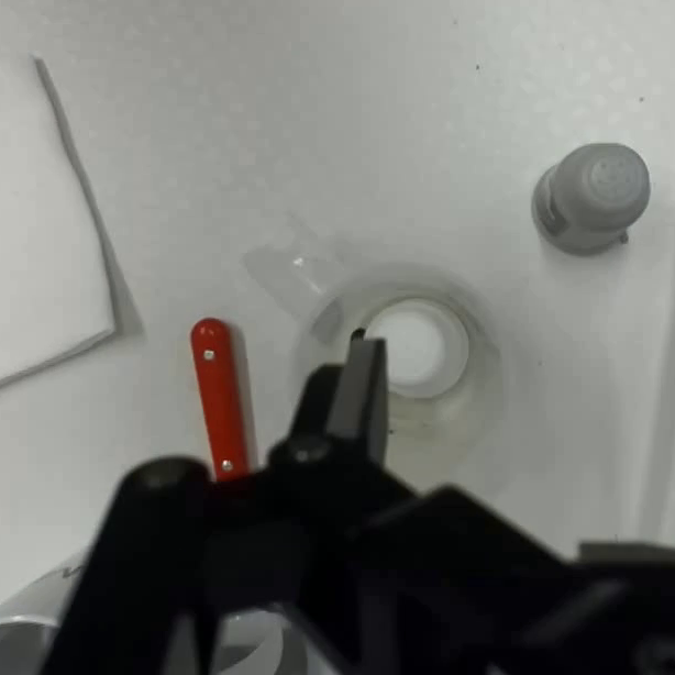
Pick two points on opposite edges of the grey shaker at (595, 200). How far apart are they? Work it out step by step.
True span ~ 3.9 cm
Edges: (557, 162), (627, 232)
Span in pixels = sqrt((627 - 557)**2 + (232 - 162)**2) = 99 px
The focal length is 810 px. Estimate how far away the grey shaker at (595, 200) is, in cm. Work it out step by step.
Distance = focal length * true span / span in pixels = 810 * 3.9 / 99 = 31.9 cm
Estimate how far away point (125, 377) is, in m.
0.38
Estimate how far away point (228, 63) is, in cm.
38.7
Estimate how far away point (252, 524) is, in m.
0.11
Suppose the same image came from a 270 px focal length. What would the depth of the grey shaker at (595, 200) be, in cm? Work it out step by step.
Distance = focal length * true span / span in pixels = 270 * 3.9 / 99 = 10.6 cm
